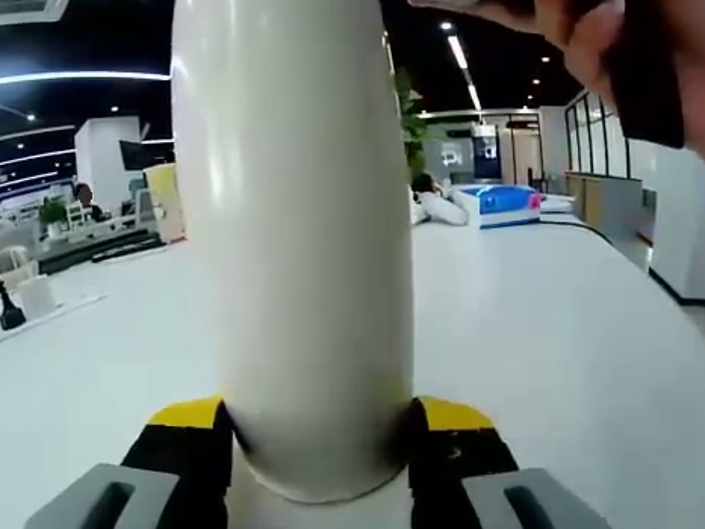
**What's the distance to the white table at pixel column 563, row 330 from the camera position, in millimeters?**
186 mm

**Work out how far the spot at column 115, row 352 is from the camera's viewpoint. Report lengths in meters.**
0.187 m

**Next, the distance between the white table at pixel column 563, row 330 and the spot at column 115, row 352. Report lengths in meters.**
0.326 m

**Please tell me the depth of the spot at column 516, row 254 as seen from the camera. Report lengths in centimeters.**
37.1 cm

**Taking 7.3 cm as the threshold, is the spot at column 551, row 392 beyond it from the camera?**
Yes

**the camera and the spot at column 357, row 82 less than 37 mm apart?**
No

